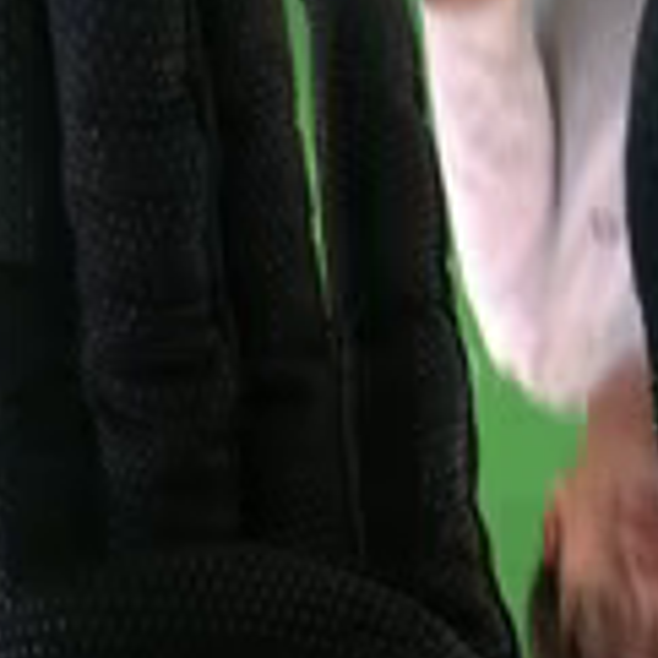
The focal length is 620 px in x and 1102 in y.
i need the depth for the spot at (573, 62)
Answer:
705mm
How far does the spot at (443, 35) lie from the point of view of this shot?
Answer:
662mm
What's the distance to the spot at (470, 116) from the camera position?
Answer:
684mm
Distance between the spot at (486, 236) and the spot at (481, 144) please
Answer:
69mm
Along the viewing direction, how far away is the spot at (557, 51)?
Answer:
718mm
